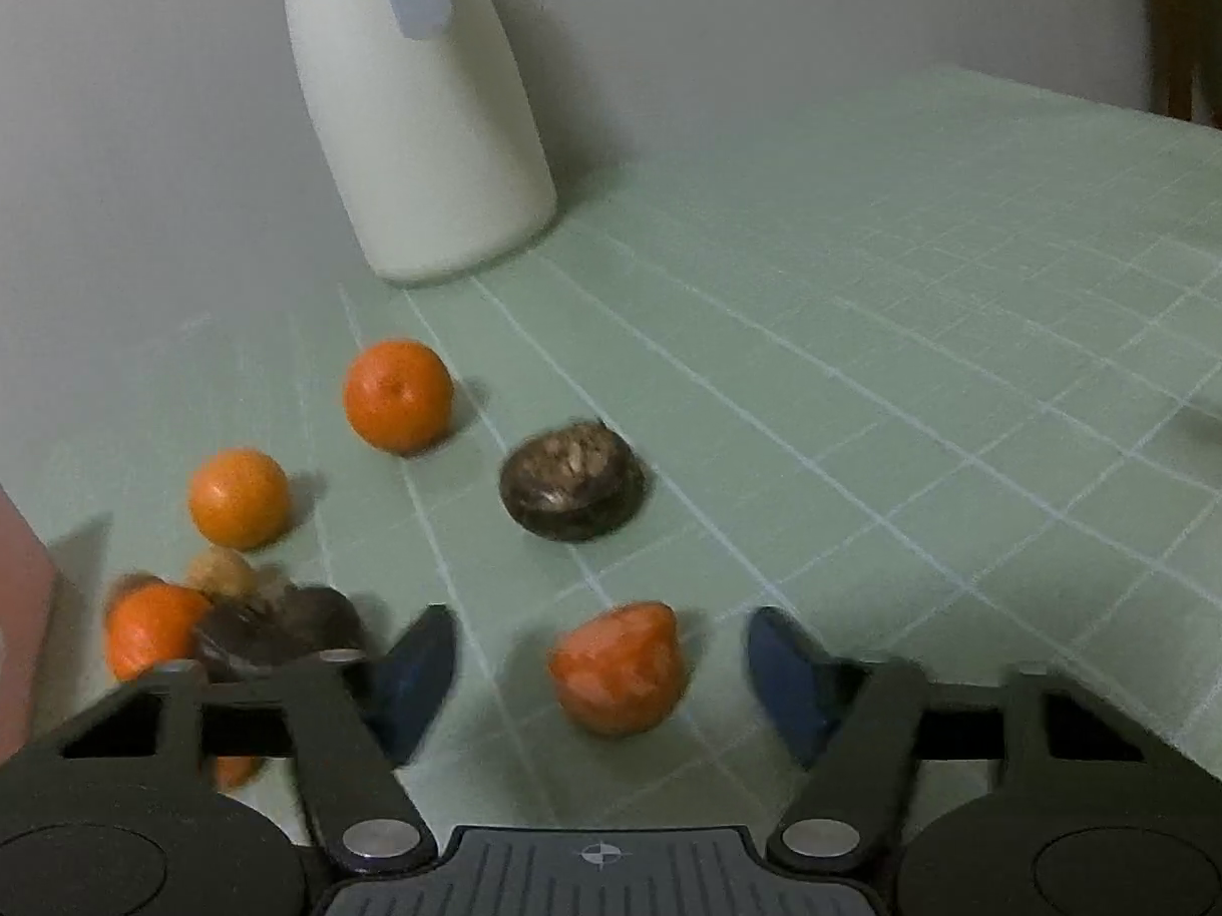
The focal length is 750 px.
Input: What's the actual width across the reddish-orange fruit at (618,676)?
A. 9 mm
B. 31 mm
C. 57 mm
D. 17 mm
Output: B
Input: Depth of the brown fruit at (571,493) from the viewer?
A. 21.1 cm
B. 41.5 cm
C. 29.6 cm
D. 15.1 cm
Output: A
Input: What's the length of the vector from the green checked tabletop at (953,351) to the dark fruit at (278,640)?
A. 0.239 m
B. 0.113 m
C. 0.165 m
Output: A
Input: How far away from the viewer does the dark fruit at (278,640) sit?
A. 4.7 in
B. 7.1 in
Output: B
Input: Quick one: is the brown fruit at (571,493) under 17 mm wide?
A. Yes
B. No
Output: B
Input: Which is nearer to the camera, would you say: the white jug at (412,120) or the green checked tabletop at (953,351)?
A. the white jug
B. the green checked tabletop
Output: B
